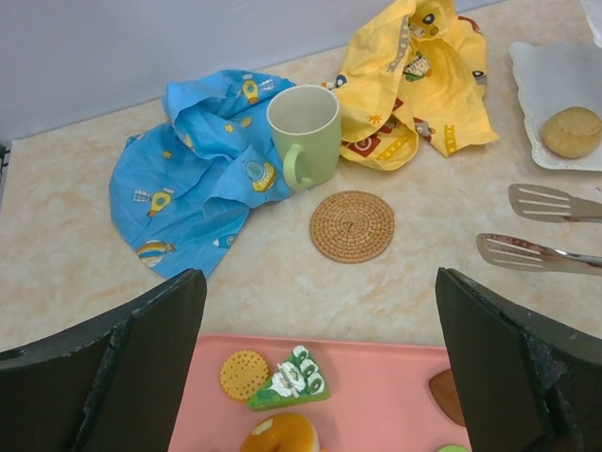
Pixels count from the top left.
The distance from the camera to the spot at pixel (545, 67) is 56.2 cm.
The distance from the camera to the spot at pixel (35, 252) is 52.2 cm.
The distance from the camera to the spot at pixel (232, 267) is 46.8 cm.
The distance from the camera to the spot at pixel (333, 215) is 48.3 cm.
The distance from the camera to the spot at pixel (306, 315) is 42.4 cm.
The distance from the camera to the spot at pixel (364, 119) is 49.8 cm.
